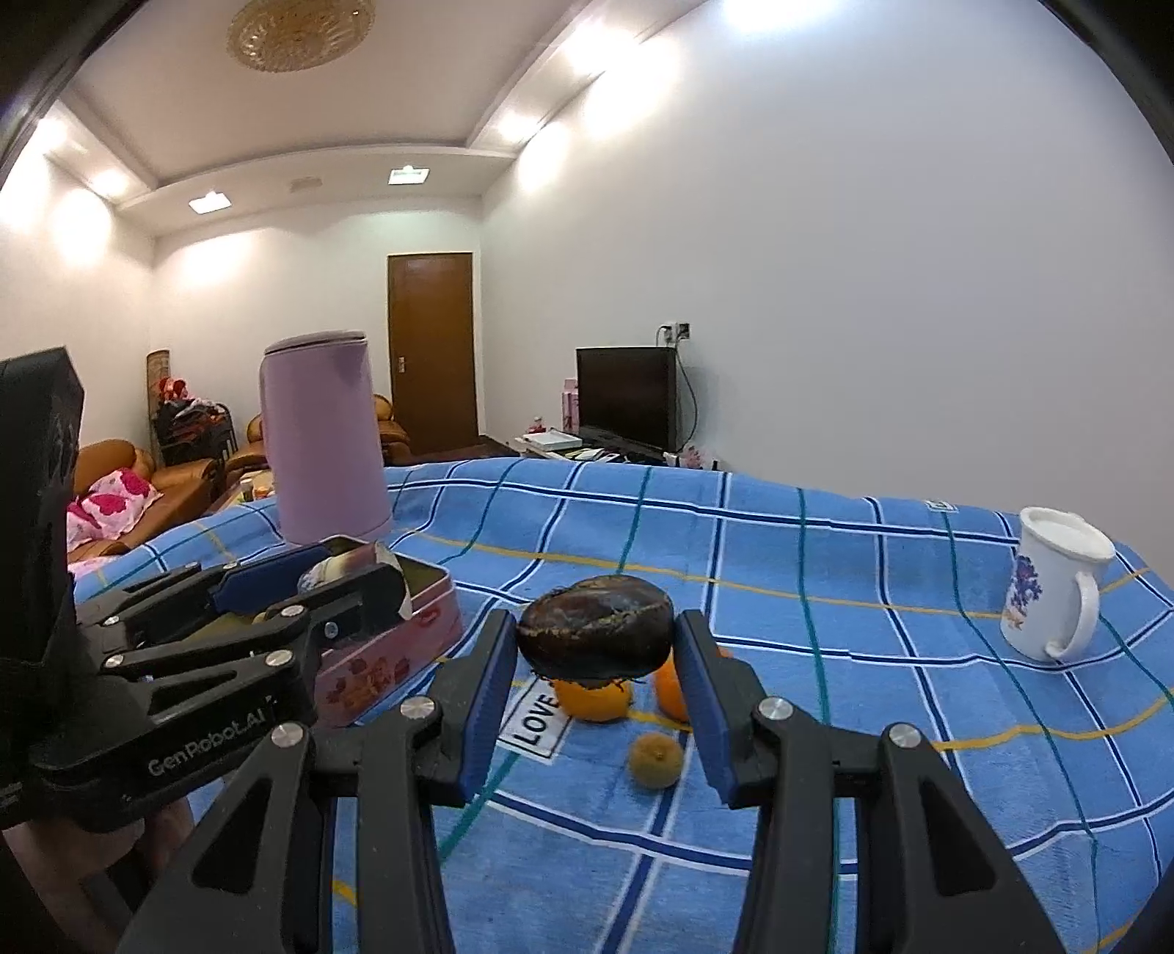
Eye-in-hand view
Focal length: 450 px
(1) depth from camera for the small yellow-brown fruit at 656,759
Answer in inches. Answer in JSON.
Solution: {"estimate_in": 6.8}
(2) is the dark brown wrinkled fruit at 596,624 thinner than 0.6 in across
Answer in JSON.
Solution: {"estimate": false}
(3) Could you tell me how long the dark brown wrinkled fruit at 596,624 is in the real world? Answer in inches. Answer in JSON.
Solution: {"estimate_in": 1.6}
